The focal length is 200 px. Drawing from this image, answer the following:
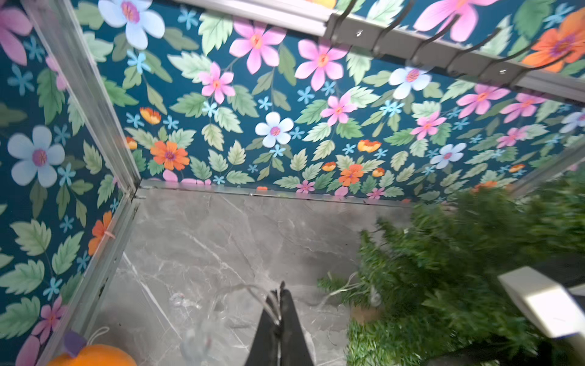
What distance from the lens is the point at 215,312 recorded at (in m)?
0.388

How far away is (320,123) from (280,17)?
8.57 inches

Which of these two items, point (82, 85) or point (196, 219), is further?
point (196, 219)

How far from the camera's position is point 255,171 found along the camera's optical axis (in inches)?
22.30

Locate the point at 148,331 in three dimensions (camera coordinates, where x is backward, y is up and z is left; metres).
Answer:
(-0.350, -0.237, 0.229)

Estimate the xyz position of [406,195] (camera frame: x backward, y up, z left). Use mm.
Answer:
(-703, -36, -426)

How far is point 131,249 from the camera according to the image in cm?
42.6

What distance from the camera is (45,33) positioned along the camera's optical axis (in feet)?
0.975

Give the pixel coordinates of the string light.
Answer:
(246, 288)

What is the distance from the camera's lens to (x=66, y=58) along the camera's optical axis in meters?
0.330

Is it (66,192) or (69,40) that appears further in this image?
(66,192)

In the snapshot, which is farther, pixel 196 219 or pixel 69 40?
pixel 196 219

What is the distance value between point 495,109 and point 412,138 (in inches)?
7.35

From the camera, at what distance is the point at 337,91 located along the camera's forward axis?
426mm

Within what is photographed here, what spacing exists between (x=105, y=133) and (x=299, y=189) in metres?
0.485

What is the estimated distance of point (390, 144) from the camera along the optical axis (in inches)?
21.27

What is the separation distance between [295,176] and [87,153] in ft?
1.545

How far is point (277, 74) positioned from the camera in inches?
15.52
